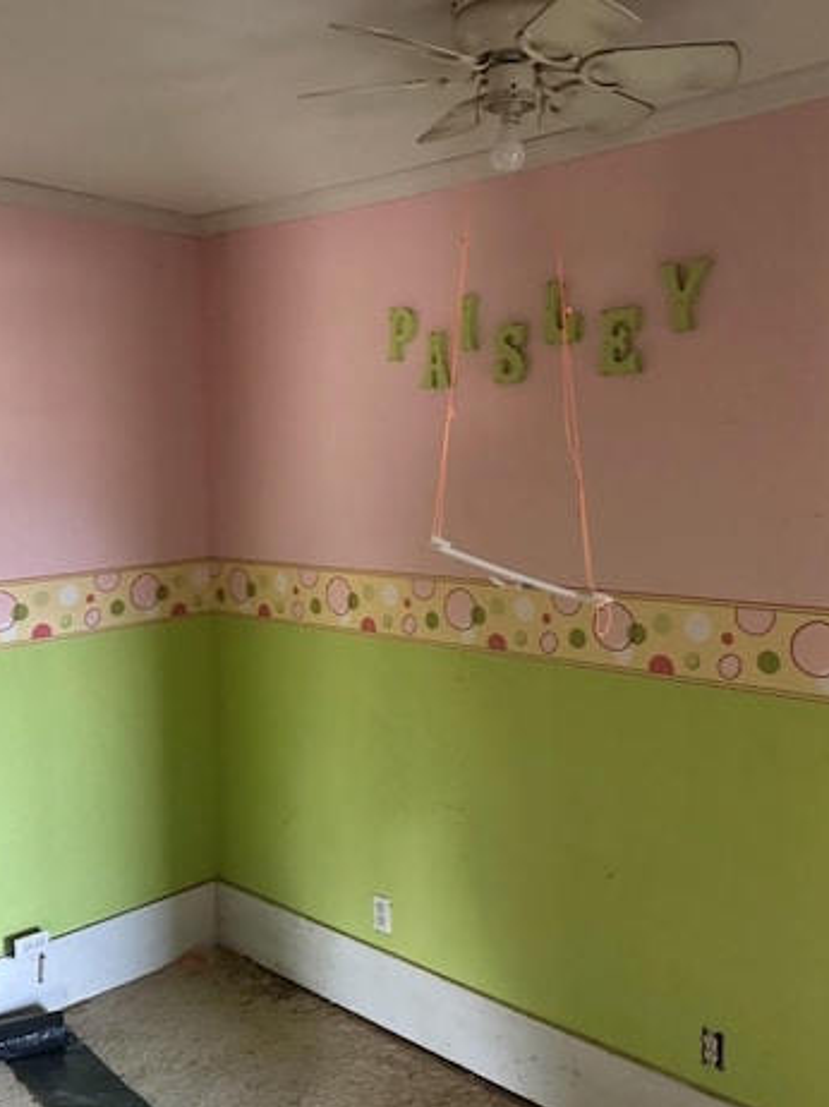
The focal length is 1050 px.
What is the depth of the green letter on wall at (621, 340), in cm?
223.0
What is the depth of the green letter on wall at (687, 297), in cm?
212.1
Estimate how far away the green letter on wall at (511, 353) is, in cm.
243.6
